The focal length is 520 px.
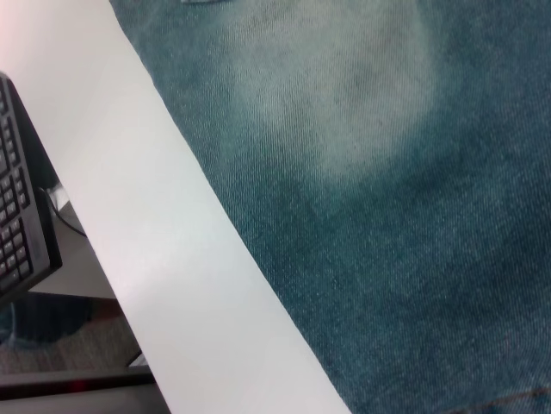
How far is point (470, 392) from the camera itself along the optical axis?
188mm

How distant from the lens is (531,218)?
0.607 ft

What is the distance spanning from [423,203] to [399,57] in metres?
0.066

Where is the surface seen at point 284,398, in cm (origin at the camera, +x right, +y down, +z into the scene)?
(0.2, 8.0, 22.1)

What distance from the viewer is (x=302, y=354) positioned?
222 millimetres

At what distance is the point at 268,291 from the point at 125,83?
0.159 meters

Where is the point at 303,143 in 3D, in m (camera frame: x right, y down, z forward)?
(0.010, -0.030, 0.237)

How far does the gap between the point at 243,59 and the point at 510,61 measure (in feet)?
0.421

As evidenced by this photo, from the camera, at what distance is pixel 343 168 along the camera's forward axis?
22.6 centimetres

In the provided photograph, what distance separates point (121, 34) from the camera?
12.62 inches

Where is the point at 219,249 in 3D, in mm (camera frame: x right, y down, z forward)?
(-30, 20, 253)

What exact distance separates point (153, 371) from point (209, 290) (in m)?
0.050

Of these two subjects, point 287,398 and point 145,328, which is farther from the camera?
point 145,328

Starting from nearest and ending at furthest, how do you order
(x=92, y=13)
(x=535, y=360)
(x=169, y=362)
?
(x=535, y=360) < (x=169, y=362) < (x=92, y=13)

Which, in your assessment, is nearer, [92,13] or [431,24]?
[431,24]

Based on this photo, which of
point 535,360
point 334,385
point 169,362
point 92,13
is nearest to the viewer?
point 535,360

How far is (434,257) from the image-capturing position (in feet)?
0.657

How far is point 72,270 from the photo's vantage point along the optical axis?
27.59 inches

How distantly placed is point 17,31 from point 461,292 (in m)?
0.350

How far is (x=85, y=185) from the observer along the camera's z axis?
1.011 feet

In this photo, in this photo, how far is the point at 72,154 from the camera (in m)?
0.319

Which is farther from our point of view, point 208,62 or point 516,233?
point 208,62

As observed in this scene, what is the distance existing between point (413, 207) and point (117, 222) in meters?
0.165
